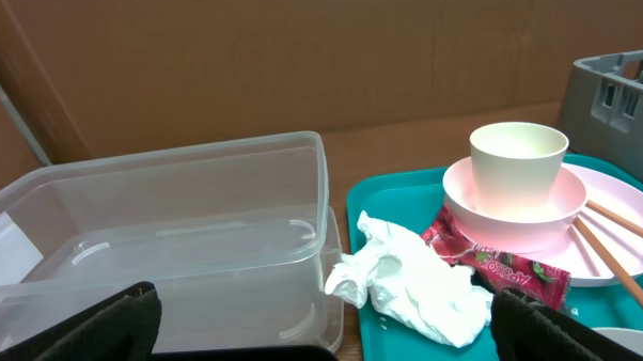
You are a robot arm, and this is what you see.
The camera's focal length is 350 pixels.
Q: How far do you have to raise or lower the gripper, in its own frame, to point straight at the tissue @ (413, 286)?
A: 11.5 cm down
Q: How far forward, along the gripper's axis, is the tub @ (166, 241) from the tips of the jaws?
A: 24.7 cm
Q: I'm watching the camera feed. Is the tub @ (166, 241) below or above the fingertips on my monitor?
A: above
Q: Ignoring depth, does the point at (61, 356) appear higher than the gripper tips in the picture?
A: no
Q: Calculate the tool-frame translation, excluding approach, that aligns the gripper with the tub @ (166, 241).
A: 18.3 cm to the left, 16.3 cm down
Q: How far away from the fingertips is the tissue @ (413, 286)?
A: 18.3 cm
